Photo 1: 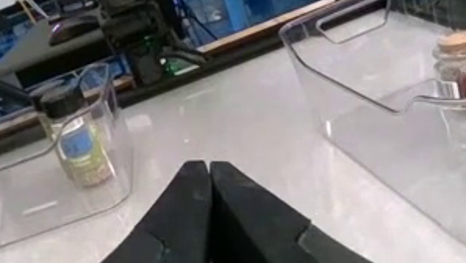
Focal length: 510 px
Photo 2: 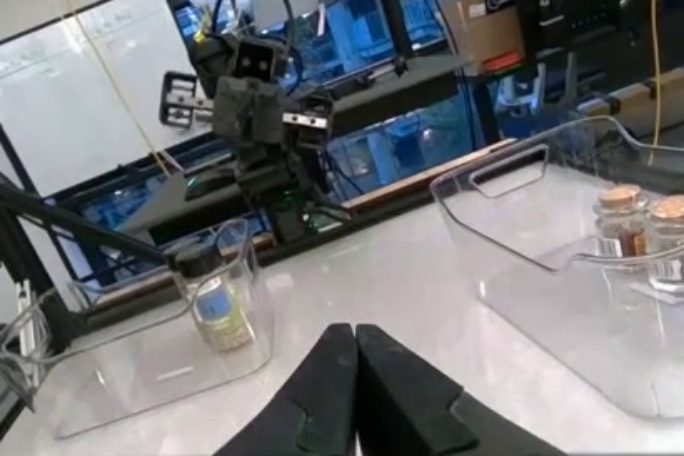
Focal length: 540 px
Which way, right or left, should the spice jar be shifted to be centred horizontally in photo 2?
Right
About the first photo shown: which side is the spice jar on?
Left
